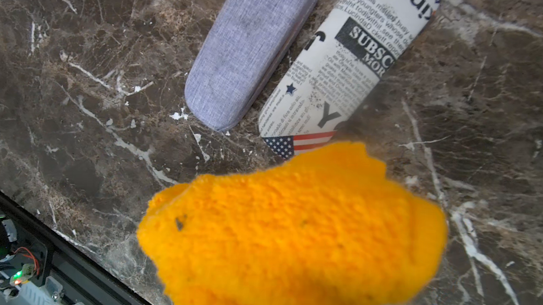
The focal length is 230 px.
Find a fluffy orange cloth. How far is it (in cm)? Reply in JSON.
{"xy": [291, 246], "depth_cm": 6.3}
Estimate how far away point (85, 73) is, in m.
0.306
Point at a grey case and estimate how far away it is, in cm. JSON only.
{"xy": [266, 10], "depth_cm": 18.7}
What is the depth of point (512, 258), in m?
0.173
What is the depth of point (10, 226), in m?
0.358
